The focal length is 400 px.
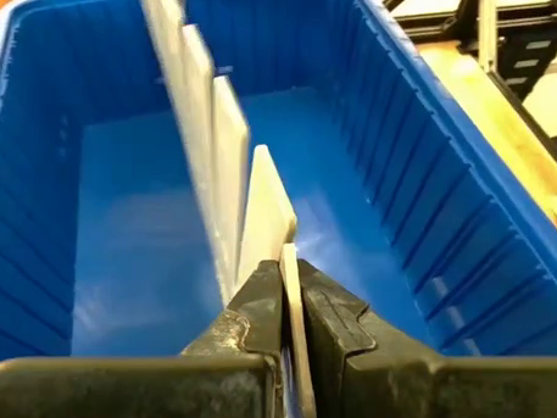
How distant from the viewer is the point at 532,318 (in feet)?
0.936

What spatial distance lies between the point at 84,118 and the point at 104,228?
191mm

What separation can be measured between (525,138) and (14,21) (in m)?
0.730

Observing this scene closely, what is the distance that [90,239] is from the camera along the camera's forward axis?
0.464 metres

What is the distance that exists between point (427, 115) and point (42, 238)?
1.292 feet

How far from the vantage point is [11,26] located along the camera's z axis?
429mm

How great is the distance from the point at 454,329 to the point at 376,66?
280 millimetres

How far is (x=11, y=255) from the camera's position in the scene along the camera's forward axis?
0.330 metres

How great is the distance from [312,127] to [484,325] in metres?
0.350

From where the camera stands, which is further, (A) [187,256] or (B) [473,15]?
(B) [473,15]

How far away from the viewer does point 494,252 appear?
0.311m

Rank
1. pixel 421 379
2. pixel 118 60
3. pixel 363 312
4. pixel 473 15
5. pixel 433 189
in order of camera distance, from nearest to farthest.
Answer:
pixel 421 379 → pixel 363 312 → pixel 433 189 → pixel 118 60 → pixel 473 15

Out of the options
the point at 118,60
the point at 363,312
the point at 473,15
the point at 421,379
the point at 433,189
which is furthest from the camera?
the point at 473,15

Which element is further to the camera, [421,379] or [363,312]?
[363,312]

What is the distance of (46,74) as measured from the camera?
481 millimetres

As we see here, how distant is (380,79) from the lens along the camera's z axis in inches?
17.11

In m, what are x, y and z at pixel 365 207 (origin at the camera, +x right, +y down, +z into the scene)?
(0.107, -0.002, 0.501)

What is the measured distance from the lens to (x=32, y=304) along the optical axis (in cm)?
34.4

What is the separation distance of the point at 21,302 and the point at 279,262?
0.325 meters

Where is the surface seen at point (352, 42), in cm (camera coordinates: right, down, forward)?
(8.9, -20.3, 48.5)

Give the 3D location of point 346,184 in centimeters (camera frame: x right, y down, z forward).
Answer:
(8.8, -3.2, 52.3)

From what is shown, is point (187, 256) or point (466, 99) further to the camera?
point (466, 99)

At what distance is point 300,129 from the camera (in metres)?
0.578
